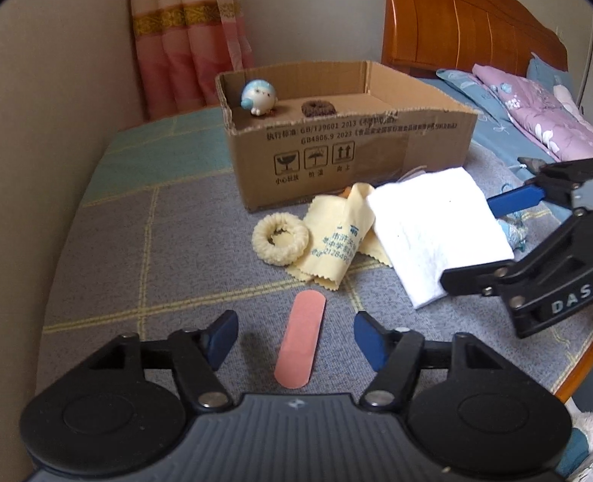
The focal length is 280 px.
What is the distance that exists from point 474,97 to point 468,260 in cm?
102.1

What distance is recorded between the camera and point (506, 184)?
0.276 m

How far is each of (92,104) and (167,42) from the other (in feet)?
1.138

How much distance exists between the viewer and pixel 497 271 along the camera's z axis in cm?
12.0

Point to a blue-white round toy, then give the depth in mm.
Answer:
(258, 97), 327 mm

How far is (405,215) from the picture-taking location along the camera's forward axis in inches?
7.96

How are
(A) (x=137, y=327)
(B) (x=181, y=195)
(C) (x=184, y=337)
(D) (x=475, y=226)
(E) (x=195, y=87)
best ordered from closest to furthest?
1. (C) (x=184, y=337)
2. (A) (x=137, y=327)
3. (D) (x=475, y=226)
4. (B) (x=181, y=195)
5. (E) (x=195, y=87)

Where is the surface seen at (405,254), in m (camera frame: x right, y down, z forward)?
(0.077, 0.009, 0.188)

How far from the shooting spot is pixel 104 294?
0.184 metres

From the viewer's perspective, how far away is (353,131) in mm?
211

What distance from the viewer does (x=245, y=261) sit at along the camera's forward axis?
20.6cm

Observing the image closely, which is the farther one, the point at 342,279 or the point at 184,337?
the point at 342,279

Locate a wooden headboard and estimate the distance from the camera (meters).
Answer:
[470,36], 0.876 meters

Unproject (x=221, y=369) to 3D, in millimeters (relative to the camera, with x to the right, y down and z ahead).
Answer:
(-44, 75, 151)

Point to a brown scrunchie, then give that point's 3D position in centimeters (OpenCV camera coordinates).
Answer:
(317, 108), at (2.7, -16.9, 33.4)

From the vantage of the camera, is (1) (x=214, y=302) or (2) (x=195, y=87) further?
(2) (x=195, y=87)

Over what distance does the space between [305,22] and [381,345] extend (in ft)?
4.060

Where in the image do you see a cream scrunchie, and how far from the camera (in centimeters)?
[279, 239], 21.4 centimeters

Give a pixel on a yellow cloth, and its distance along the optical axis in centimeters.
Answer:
(337, 241), 18.2 centimeters

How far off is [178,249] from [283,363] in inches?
4.92

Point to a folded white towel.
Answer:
(436,230)

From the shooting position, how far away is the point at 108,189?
0.279 m

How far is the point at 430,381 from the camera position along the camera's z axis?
0.134 meters
